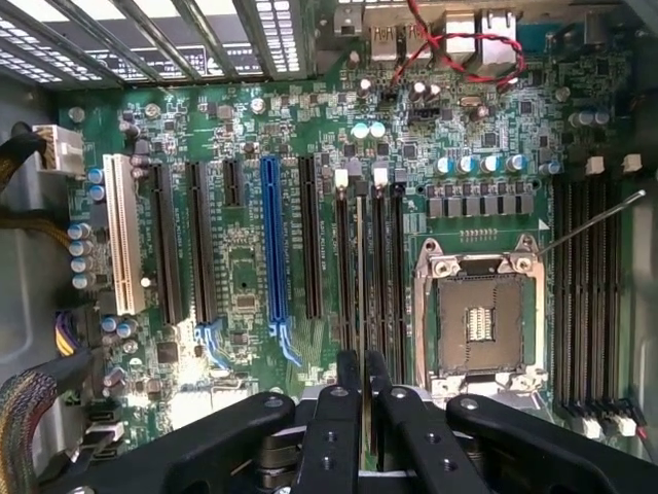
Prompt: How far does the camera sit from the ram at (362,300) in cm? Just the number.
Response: 23.1

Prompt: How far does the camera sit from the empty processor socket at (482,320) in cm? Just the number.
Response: 23.6

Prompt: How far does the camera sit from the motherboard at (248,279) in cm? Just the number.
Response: 23.3

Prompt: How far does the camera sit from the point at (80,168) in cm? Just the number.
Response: 22.2

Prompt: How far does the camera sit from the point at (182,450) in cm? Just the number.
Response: 8.2

